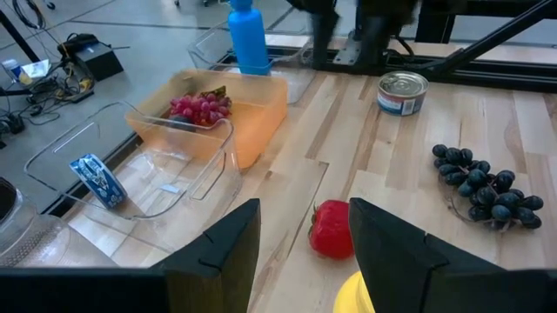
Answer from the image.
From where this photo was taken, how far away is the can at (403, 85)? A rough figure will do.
approx. 51 centimeters

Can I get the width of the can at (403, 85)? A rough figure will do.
approx. 8 centimeters

